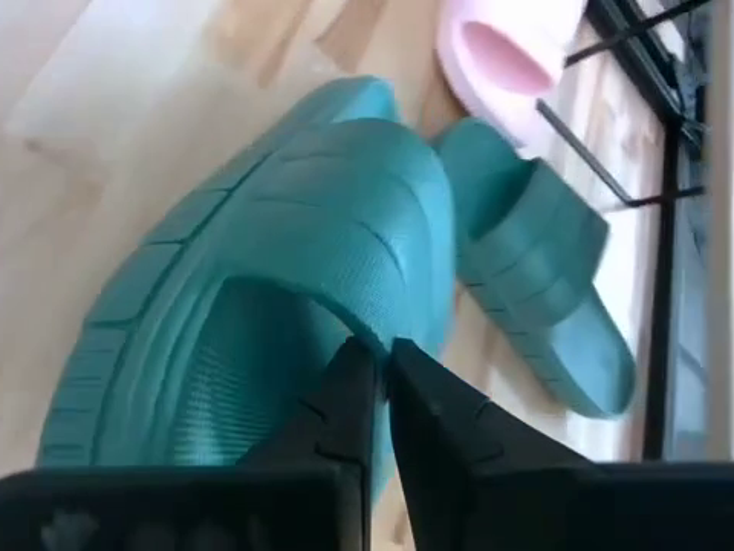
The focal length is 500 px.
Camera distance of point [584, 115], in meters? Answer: The camera is 0.491m from point [584, 115].
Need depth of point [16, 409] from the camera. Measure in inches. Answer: The depth is 6.9in.
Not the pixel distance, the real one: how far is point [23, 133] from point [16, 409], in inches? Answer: It's about 4.2in.
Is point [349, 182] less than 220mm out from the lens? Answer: yes
